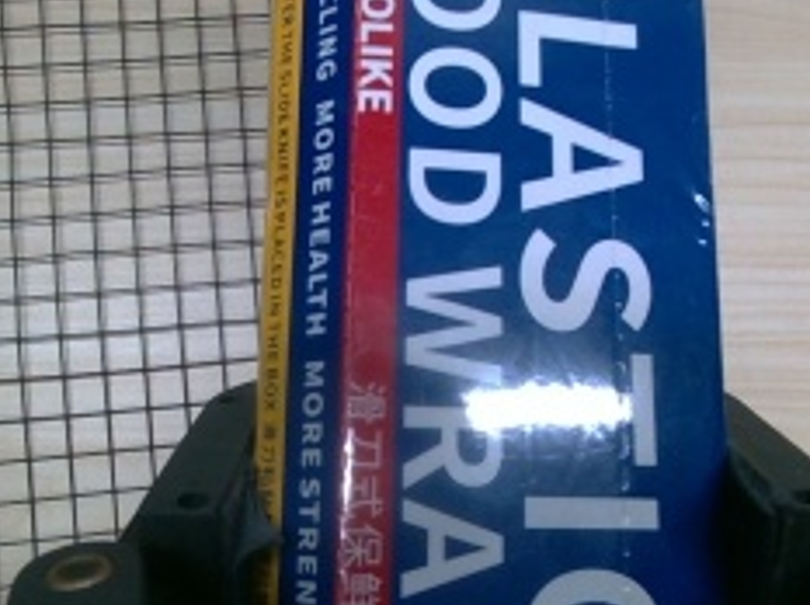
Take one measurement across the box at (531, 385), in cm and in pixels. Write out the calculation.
Physical span ≈ 5.0 cm
Opposite edges: (262, 385), (721, 385)
Apparent span = 721 - 262 = 459 px
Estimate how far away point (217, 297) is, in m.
0.252
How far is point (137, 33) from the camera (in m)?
0.256
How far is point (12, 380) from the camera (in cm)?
24.4
